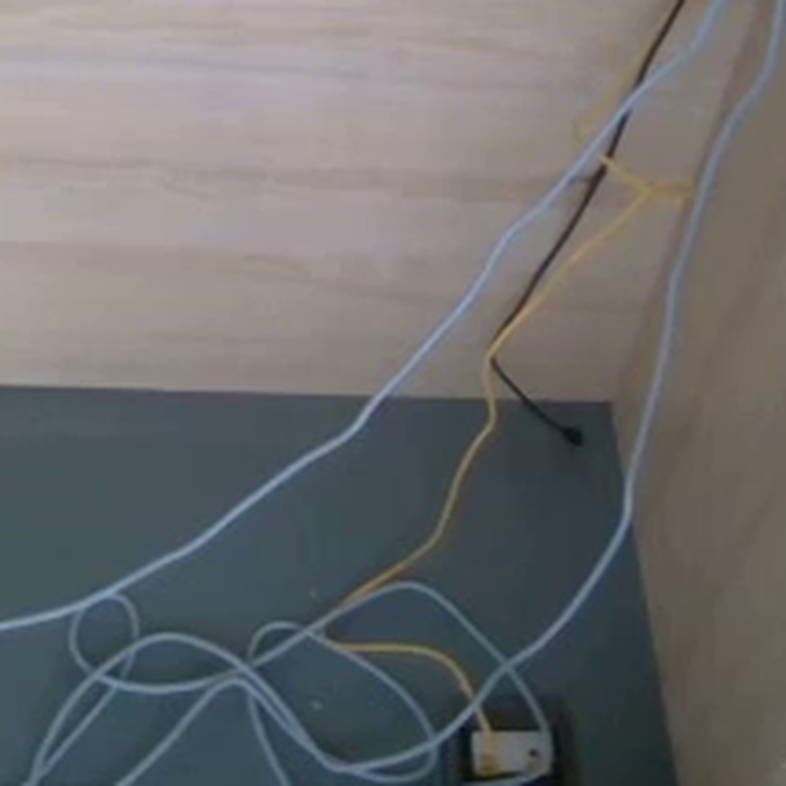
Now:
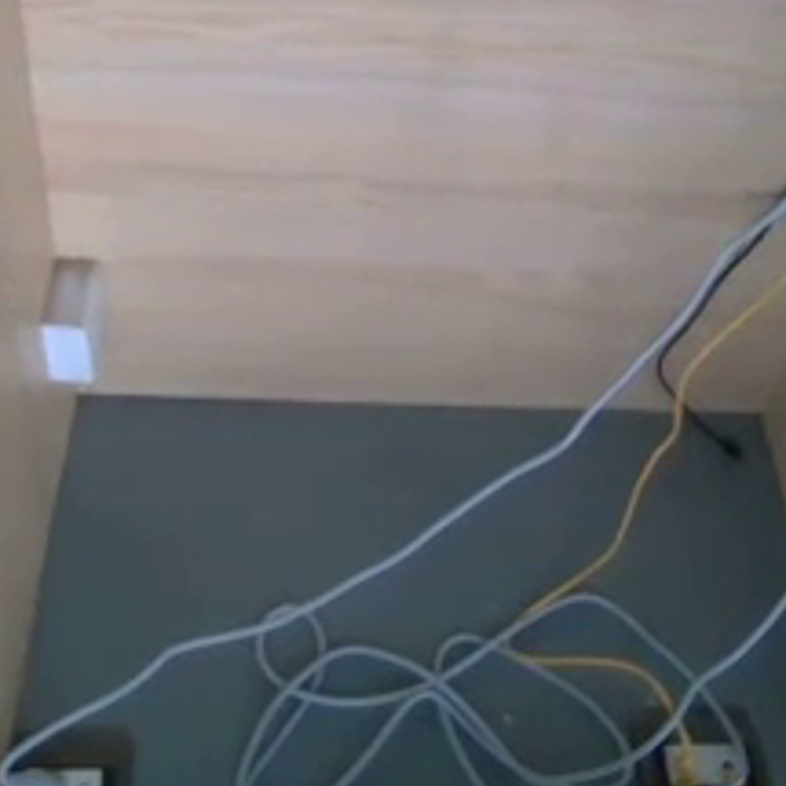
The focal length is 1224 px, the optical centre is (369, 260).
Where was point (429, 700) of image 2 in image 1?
[236, 686]
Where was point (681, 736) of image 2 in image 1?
[481, 722]
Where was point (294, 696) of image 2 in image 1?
[100, 682]
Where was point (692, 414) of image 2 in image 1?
[526, 402]
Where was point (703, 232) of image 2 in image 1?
[519, 218]
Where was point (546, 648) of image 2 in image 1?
[359, 636]
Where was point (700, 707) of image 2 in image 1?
[510, 694]
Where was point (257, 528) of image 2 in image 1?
[83, 513]
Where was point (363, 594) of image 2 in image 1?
[182, 579]
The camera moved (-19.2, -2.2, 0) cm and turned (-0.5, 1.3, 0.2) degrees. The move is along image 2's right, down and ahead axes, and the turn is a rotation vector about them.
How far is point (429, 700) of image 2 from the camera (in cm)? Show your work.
Same point in image 1: (236, 686)
Lens distortion: small
Corrected for the turn = (236, 686) rotated by (0.5, -1.3, -0.2) degrees = (210, 676)
Parallax in x = 210 - 429 = -219 px
Pixels from centre = 210 - 369 = -159 px
Depth = (focal length * move right - pixels from centre * move ahead) / parallax = (1224 * (-19.2) - (-159) * 0) / (-219) = (-23500.8 - 0) / (-219) = -23500.8 / (-219) = 107.3 cm
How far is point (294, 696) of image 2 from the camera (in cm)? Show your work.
Same point in image 1: (100, 682)
Lens distortion: small
Corrected for the turn = (100, 682) rotated by (0.5, -1.3, -0.2) degrees = (73, 673)
Parallax in x = 73 - 294 = -221 px
Pixels from centre = 73 - 369 = -296 px
Depth = (focal length * move right - pixels from centre * move ahead) / parallax = (1224 * (-19.2) - (-296) * 0) / (-221) = (-23500.8 - 0) / (-221) = -23500.8 / (-221) = 106.3 cm
